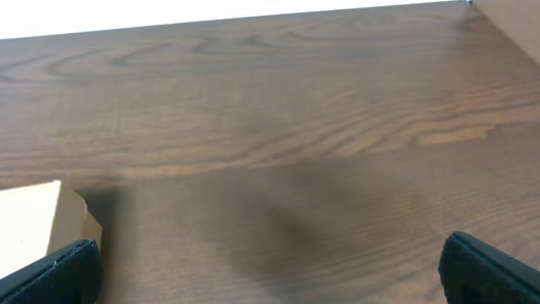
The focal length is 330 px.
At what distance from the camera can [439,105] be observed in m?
0.49

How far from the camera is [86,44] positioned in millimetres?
565

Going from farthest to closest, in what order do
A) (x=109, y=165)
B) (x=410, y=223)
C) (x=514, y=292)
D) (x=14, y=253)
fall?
1. (x=109, y=165)
2. (x=410, y=223)
3. (x=14, y=253)
4. (x=514, y=292)

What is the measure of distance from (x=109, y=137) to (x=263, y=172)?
0.703ft

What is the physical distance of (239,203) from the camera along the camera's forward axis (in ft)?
1.26

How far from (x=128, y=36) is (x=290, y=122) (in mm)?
350

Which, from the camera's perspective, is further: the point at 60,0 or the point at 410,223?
the point at 60,0

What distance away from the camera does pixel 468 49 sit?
578 mm

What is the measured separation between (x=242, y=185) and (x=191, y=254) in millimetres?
98

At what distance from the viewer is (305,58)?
0.55 metres

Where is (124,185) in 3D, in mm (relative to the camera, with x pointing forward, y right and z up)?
(393, -174, -40)

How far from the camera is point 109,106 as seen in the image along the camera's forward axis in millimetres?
475

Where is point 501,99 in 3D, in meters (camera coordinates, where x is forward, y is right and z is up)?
(0.501, 0.344, 0.079)

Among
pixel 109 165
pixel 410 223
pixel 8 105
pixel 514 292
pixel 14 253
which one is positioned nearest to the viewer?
pixel 514 292

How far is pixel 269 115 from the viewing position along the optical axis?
47.0cm

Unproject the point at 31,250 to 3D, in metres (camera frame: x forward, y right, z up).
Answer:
(0.238, -0.175, -0.072)

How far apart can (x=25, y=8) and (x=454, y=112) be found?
0.70 m

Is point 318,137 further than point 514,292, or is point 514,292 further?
point 318,137

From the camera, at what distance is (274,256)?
347 millimetres

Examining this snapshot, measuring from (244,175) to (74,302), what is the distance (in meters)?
0.33

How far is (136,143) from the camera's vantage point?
17.09 inches

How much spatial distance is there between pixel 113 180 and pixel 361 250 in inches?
11.69

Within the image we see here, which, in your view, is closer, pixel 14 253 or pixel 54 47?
pixel 14 253
